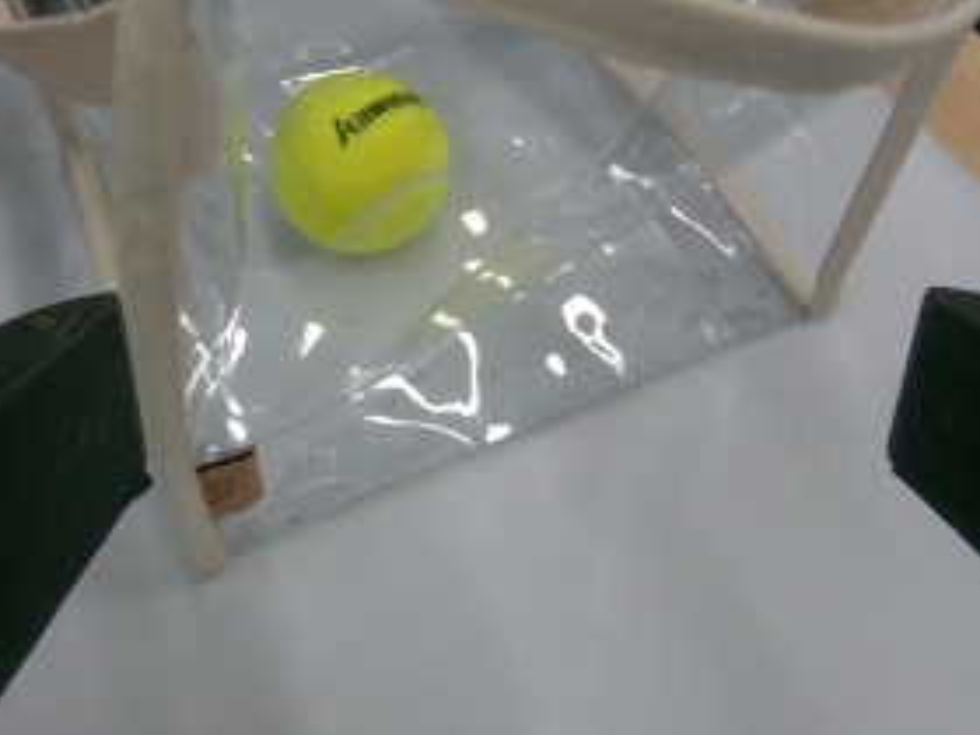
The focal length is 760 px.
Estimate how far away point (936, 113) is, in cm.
37.4
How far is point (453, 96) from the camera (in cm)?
35.4
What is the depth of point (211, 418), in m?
0.272
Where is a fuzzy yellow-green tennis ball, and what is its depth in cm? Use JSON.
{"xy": [362, 152], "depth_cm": 25.7}
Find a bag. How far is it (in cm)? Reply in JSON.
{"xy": [677, 68], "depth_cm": 9.3}
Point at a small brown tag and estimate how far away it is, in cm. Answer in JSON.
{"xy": [229, 474], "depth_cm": 21.2}
